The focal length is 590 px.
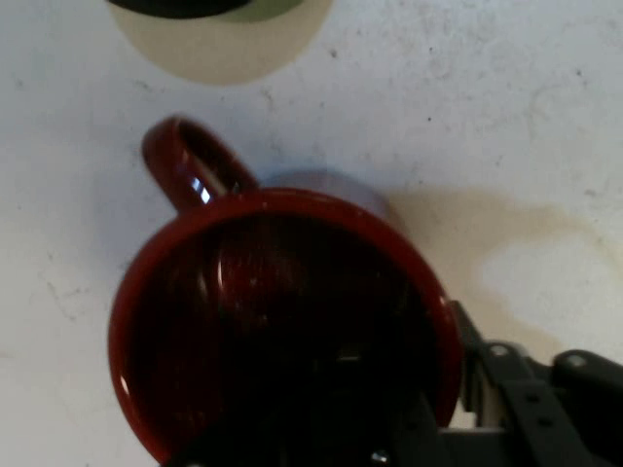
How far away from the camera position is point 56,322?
27.2 cm

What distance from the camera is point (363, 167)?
0.237m

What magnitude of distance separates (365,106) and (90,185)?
0.121m

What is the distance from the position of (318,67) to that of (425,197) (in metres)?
0.066

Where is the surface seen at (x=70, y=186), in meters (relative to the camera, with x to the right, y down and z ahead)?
(-0.103, -0.020, 0.253)

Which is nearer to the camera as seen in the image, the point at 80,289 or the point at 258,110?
the point at 258,110

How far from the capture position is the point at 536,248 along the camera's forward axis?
0.778 feet

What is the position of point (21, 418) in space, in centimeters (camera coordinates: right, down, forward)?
(-14.1, 9.1, 28.8)

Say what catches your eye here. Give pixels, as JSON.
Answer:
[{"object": "dark red ceramic mug", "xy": [283, 332]}]

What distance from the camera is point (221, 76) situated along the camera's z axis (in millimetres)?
233

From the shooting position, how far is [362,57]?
0.225m

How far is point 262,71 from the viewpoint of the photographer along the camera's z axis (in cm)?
23.1

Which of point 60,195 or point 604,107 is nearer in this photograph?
point 604,107

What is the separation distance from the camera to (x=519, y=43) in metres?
0.218

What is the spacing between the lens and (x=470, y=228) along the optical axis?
0.238 meters

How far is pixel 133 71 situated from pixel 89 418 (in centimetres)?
16.5

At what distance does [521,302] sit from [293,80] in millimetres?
129

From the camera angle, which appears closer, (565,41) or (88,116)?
(565,41)
